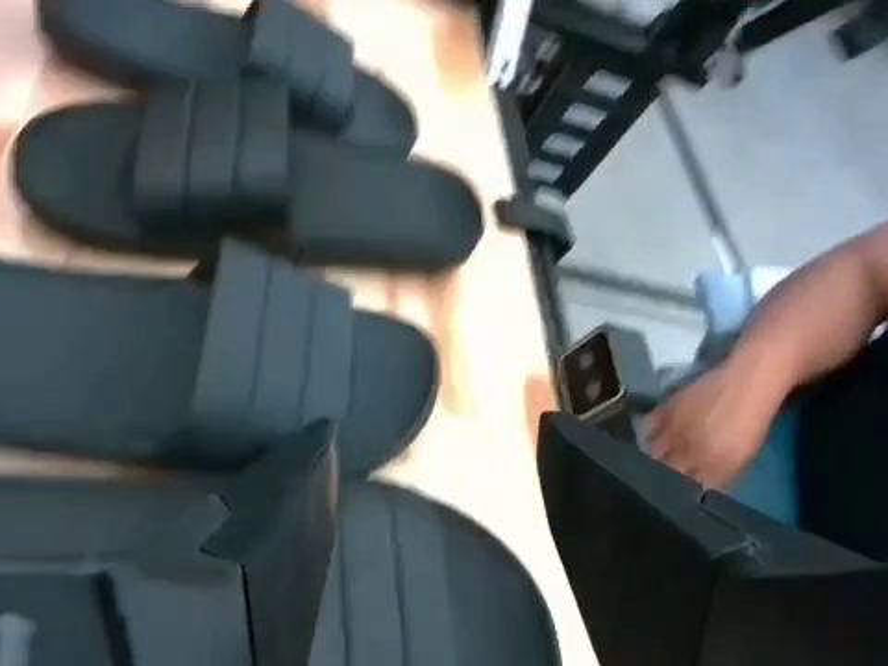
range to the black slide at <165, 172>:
0.29 m
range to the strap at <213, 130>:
0.30 m
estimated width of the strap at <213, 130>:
0.07 m
